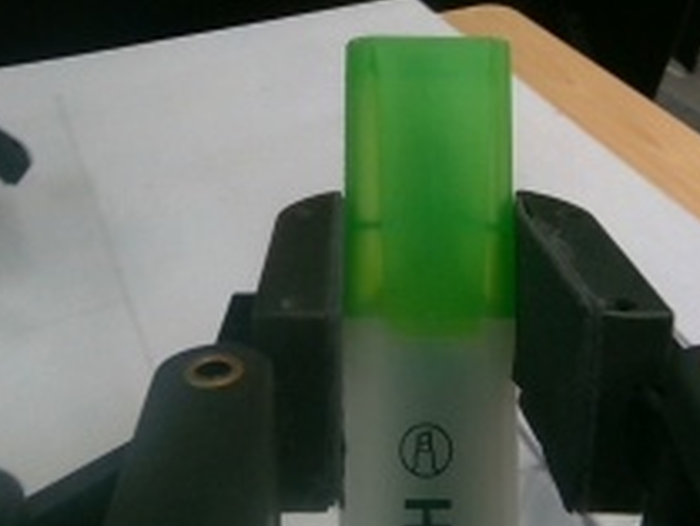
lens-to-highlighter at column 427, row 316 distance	8.8 cm
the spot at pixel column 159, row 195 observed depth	39.3 cm
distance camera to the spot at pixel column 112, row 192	39.5 cm
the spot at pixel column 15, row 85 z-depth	46.6 cm
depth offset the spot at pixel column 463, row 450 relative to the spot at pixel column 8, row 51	-78.5 cm
